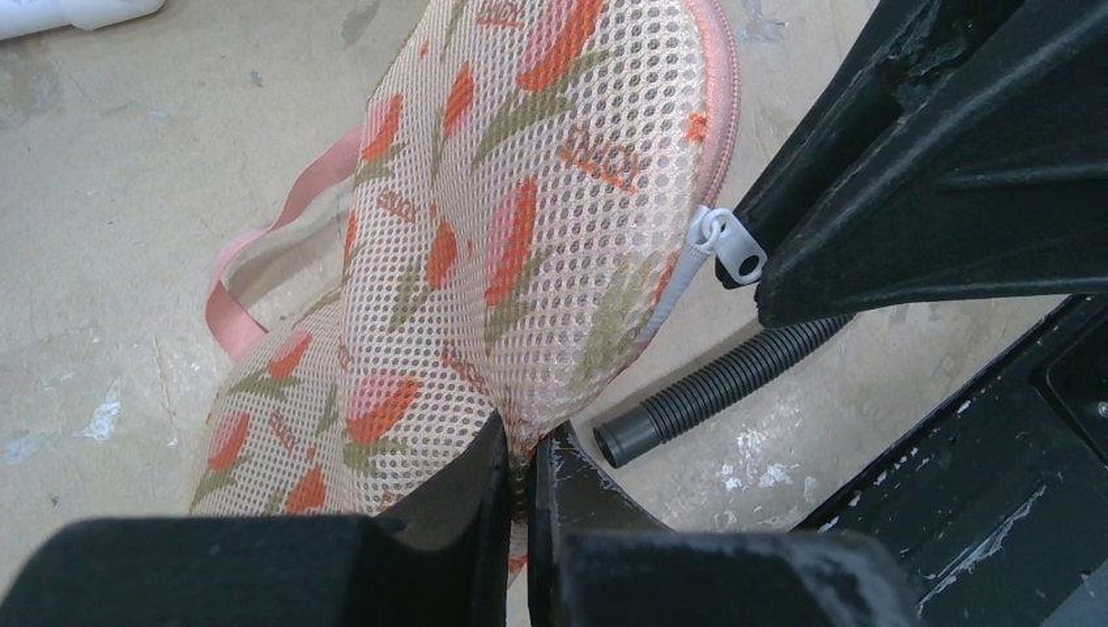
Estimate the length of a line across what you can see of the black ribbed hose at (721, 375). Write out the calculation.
Physical size: about 2.3 cm
Edges: (713, 361), (736, 401)
Apparent size = sqrt((736 - 713)^2 + (401 - 361)^2) = 46 px
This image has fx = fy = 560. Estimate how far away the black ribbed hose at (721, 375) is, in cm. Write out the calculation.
Distance from the camera = focal length * physical size / apparent size = 560 * 2.3 / 46 = 28.0 cm
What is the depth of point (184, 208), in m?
0.29
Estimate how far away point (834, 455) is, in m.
0.31
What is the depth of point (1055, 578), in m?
0.30
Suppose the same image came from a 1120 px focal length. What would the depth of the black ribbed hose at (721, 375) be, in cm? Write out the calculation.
Distance from the camera = focal length * physical size / apparent size = 1120 * 2.3 / 46 = 56.0 cm
